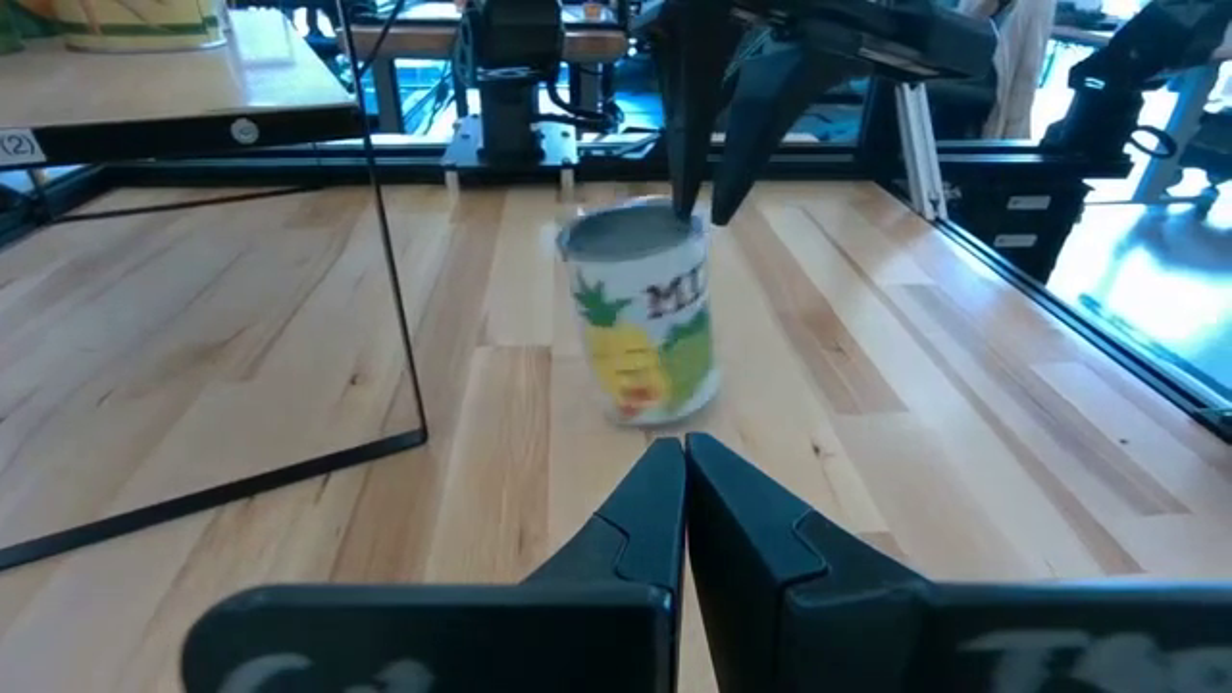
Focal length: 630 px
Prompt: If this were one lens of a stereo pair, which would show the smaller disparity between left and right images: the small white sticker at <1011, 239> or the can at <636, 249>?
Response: The small white sticker

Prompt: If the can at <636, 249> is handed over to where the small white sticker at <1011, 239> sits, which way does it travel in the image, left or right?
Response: Right

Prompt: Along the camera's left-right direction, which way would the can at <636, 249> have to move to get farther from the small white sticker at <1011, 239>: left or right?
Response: Left

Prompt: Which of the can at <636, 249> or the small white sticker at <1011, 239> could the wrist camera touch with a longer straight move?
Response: The small white sticker

